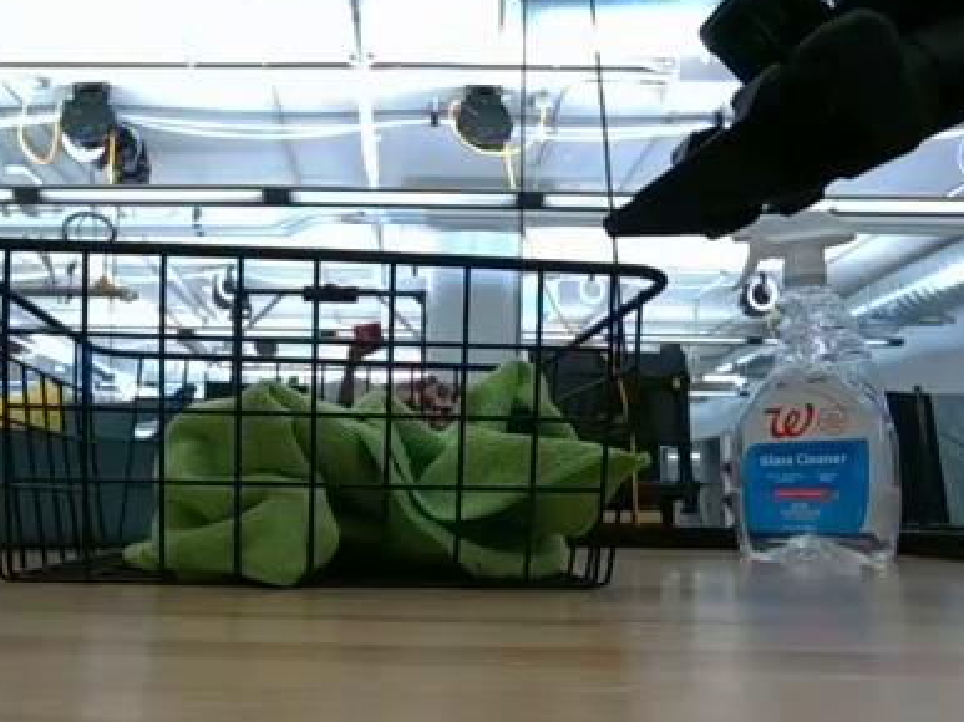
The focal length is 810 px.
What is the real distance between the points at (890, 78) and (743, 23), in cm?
10.3
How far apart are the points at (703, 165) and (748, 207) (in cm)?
11.6
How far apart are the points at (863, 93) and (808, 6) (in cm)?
7.7
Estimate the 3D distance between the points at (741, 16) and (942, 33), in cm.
9.3
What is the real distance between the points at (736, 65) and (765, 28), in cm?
4.1
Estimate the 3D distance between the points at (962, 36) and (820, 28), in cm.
12.1
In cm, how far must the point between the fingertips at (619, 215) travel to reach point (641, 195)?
3.3
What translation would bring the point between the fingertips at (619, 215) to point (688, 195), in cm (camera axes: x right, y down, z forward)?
2.1, 0.0, -3.8
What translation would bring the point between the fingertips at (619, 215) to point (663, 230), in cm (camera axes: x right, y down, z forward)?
3.3, 0.1, 3.0
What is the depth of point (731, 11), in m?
0.402
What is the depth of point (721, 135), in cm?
37.0
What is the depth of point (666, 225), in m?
0.447
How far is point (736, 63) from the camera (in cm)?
43.0
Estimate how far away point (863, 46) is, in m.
0.321
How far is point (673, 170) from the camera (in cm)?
37.8
